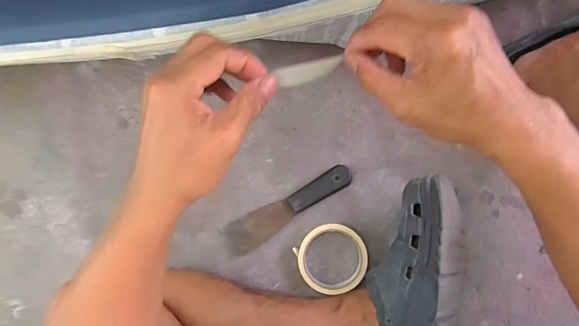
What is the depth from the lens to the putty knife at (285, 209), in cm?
57.4
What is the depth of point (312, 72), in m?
0.310
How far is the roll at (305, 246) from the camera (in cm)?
56.2
